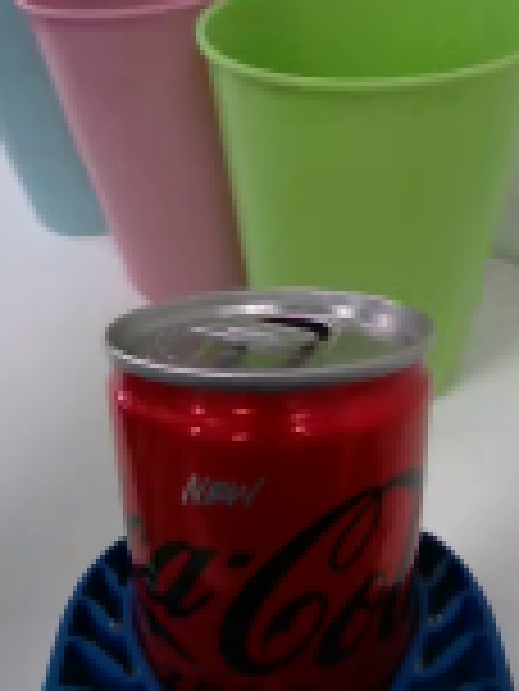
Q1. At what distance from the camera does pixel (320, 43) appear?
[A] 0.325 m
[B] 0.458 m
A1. A

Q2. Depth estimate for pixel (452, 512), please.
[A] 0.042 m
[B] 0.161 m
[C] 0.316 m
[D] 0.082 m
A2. C

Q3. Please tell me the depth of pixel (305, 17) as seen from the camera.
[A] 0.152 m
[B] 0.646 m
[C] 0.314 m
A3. C

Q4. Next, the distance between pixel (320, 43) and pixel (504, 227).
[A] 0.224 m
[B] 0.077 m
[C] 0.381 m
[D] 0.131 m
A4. A

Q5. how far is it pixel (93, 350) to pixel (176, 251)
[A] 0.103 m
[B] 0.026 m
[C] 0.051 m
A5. A

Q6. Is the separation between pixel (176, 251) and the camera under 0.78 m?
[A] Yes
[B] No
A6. A

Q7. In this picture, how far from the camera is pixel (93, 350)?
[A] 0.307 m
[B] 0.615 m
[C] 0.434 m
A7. C

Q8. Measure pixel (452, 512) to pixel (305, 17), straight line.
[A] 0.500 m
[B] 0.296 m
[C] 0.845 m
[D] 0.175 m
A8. B

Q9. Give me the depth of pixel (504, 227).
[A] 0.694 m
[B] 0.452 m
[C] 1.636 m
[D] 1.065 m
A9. B

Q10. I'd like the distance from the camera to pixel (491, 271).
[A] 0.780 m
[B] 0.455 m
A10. B

